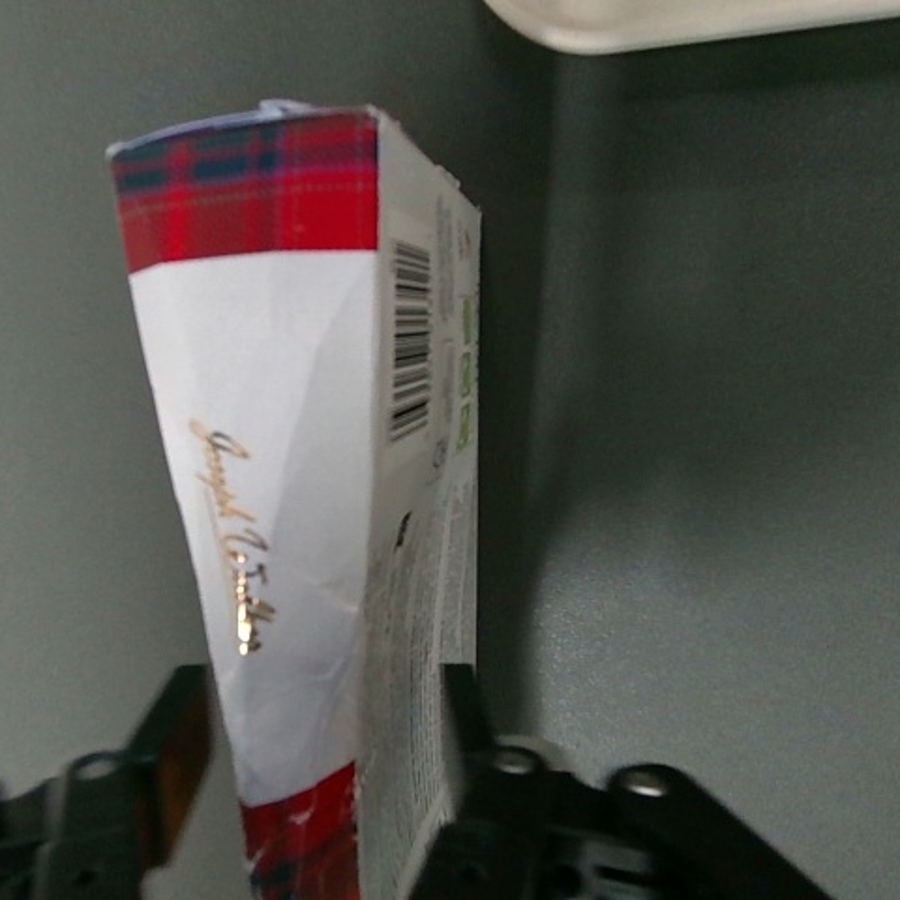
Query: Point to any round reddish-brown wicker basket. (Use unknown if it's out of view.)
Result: unknown
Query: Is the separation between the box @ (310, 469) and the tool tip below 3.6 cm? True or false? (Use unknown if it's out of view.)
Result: False
